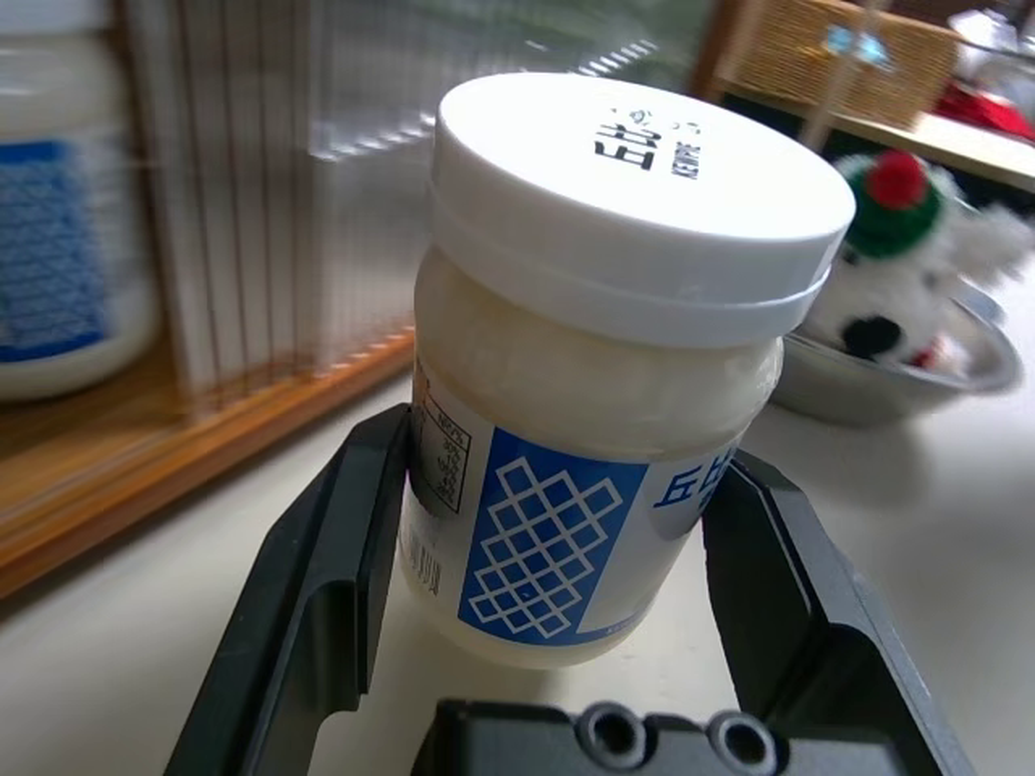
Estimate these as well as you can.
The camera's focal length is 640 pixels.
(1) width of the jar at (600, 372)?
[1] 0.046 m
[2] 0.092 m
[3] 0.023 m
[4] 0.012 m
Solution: [1] 0.046 m
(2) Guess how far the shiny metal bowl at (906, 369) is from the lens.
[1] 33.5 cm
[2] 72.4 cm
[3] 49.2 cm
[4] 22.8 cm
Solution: [4] 22.8 cm
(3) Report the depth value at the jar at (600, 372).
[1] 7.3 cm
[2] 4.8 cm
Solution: [1] 7.3 cm
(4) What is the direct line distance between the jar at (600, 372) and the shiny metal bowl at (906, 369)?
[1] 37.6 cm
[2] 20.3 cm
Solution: [2] 20.3 cm
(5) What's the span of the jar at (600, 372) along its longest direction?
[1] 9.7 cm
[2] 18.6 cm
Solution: [1] 9.7 cm
